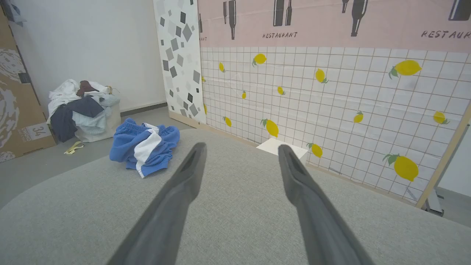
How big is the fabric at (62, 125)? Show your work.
Real size ≈ 23.8 cm
Opposite edges: (58, 107), (67, 140)
Apparent size = sqrt((67 - 58)^2 + (140 - 107)^2) = 34 px
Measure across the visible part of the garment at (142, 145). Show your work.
Real size ≈ 13.4 cm
Opposite edges: (115, 134), (171, 157)
Apparent size = sqrt((171 - 115)^2 + (157 - 134)^2) = 61 px
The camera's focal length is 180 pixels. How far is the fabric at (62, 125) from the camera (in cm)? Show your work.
Depth = focal length * real size / apparent size = 180 * 23.8 / 34 = 126.0 cm
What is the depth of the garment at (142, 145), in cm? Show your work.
Depth = focal length * real size / apparent size = 180 * 13.4 / 61 = 39.5 cm
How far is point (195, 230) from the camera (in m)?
0.258
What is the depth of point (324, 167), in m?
0.881
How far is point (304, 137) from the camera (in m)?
0.909
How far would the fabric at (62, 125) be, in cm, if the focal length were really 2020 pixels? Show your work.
Depth = focal length * real size / apparent size = 2020 * 23.8 / 34 = 1414.0 cm
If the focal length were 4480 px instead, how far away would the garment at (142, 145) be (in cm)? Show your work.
Depth = focal length * real size / apparent size = 4480 * 13.4 / 61 = 984.1 cm
